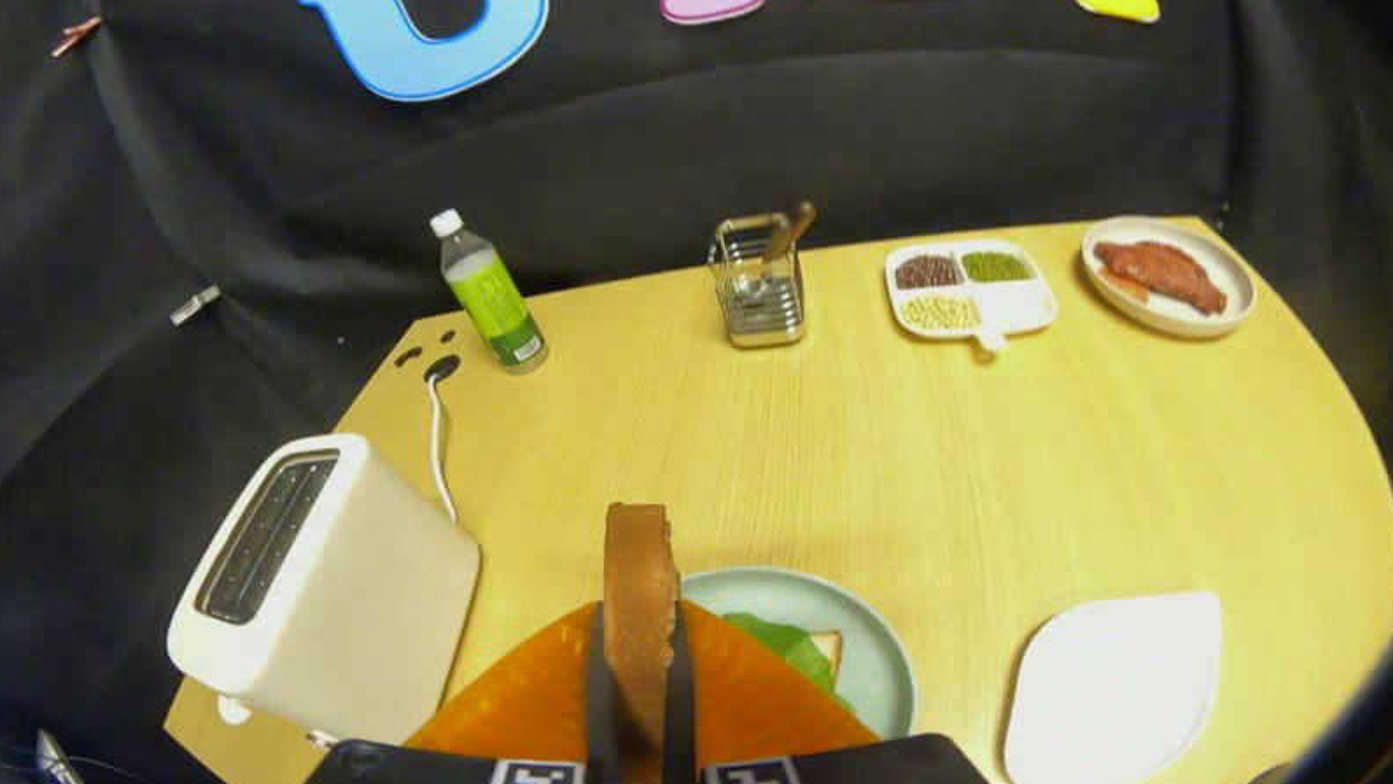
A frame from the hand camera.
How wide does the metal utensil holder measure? 83 mm
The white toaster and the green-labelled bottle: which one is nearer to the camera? The white toaster
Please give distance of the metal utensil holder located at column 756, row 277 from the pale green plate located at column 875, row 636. 357 mm
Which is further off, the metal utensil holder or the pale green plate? The metal utensil holder
